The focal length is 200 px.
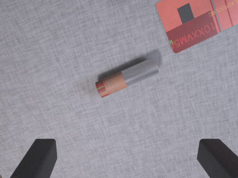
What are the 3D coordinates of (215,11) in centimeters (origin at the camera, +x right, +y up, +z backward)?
(9.4, 7.5, -21.1)

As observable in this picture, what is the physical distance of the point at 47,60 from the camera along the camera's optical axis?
0.719ft

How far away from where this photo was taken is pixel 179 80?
0.230 meters

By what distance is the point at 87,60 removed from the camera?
22.1cm

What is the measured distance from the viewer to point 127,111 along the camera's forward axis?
0.781ft

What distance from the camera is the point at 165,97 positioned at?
0.235m

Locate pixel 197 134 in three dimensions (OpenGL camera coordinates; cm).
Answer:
(9.4, -5.5, -24.9)

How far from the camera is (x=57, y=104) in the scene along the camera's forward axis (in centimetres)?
23.3

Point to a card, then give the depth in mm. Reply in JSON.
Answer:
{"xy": [206, 10], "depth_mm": 210}

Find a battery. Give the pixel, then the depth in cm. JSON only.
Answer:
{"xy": [127, 77], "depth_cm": 20.9}

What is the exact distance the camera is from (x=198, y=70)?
8.94 inches

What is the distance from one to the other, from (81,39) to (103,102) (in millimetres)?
74

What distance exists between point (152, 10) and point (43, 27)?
4.41 inches

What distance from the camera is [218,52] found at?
223mm
